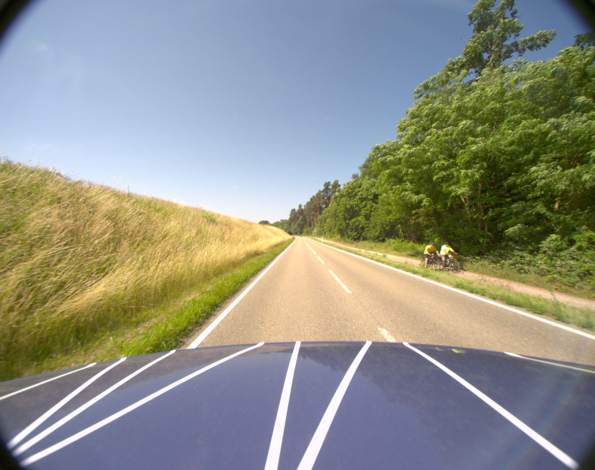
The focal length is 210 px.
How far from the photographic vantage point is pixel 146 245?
7.57 metres

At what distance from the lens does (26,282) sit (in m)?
3.75

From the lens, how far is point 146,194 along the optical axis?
14872mm

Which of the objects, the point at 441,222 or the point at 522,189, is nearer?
the point at 522,189

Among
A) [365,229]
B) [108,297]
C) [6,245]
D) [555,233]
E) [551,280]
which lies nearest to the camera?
[108,297]

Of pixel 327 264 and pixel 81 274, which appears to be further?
pixel 327 264

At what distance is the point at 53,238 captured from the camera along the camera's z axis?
5.39 metres

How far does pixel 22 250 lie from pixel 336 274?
351 inches

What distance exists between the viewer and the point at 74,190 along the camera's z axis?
329 inches

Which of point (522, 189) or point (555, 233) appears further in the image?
point (522, 189)

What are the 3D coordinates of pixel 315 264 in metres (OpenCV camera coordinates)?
(0.97, 1.56, 12.05)

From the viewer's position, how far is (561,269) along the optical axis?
917 cm

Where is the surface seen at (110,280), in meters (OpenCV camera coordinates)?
(-4.49, 1.02, 4.98)

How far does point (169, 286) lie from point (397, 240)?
90.7 feet

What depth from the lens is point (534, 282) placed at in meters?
9.13

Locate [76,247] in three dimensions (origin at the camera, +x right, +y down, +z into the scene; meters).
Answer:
(-6.03, 0.27, 5.68)

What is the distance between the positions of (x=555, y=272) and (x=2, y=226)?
18269 mm

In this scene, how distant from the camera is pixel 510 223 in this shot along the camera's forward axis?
37.1 feet

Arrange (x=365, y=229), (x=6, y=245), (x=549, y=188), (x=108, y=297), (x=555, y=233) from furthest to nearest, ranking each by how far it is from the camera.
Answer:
(x=365, y=229) > (x=555, y=233) > (x=549, y=188) > (x=6, y=245) > (x=108, y=297)

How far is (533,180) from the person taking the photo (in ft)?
30.1

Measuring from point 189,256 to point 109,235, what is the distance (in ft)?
8.88

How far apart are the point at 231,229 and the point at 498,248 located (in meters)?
22.4

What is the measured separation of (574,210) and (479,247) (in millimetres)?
4097
